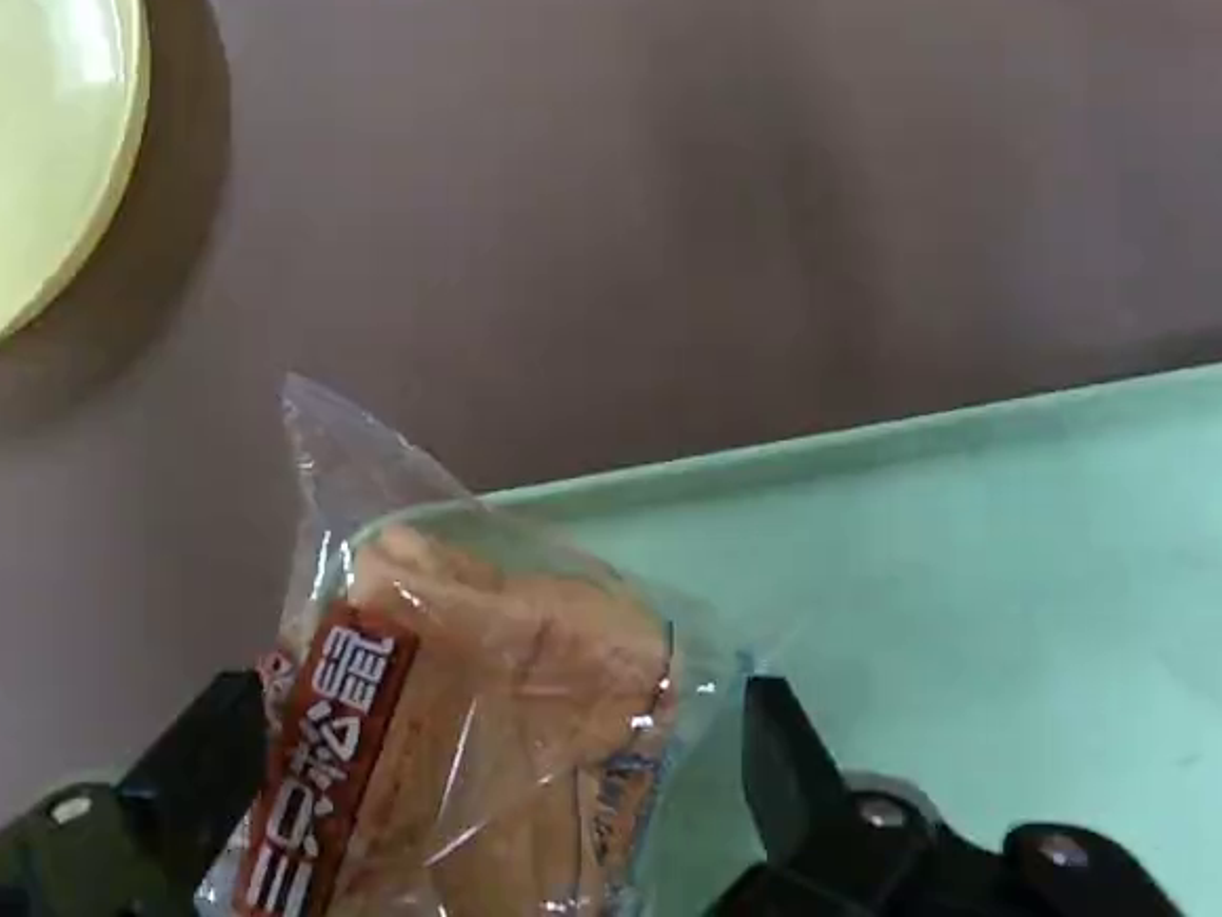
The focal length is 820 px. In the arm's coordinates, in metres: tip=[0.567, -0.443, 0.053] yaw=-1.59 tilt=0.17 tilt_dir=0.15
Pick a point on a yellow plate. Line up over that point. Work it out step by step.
Yellow plate: at (11, 79)
Where the gripper would land: (508, 687)
Gap right in the image ≈ -0.139 m
Gap up in the image ≈ 0.145 m
Image right, in the arm's axes = (cos(yaw), sin(yaw)) = (cos(-1.59), sin(-1.59)) = (-0.019, -1.000)
Image up, in the arm's axes = (-sin(yaw), cos(yaw)) = (1.000, -0.019)
Move = gap right × image right + gap up × image up = -0.139 × (-0.019, -1.000) + 0.145 × (1.000, -0.019) = (0.148, 0.136) m
Goal = tip + move = (0.567, -0.443) + (0.148, 0.136) = (0.715, -0.307) m
Length of the move = √(0.148² + 0.136²) = 0.201 m
Lined up before the move (within 0.02 m)? 0.201 ≥ 0.02, so no
